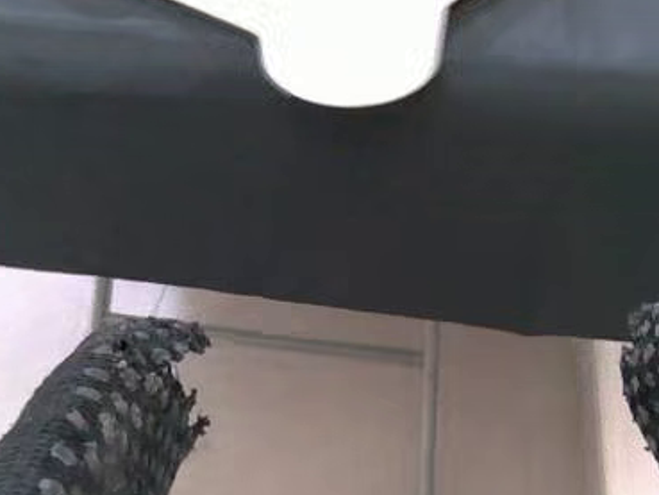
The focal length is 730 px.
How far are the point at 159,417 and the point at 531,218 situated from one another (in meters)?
0.207

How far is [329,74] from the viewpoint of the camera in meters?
0.226

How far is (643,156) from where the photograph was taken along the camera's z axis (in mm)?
240

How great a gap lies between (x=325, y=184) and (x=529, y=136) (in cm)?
7.5

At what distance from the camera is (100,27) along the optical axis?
256 millimetres

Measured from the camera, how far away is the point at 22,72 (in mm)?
268

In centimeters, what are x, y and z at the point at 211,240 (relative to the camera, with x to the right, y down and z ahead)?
(-5.0, -0.3, 30.5)

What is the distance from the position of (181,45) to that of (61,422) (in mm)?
200

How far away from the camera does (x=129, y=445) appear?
0.246 ft

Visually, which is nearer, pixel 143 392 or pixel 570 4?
pixel 143 392

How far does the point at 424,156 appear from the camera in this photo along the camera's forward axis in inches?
9.95

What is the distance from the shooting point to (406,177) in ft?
0.855

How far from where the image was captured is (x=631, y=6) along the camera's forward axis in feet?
0.822

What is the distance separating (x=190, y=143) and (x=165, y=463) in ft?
0.656

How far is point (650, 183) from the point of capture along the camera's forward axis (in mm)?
246

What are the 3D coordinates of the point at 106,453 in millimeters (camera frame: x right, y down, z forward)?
(-22, 20, 71)

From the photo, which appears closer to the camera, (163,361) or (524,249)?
(163,361)

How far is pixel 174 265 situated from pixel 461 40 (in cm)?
15.8

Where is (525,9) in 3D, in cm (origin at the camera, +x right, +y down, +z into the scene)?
(6.6, -8.0, 24.7)

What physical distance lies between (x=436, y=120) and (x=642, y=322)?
154 millimetres

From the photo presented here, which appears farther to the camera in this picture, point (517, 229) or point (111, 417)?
point (517, 229)
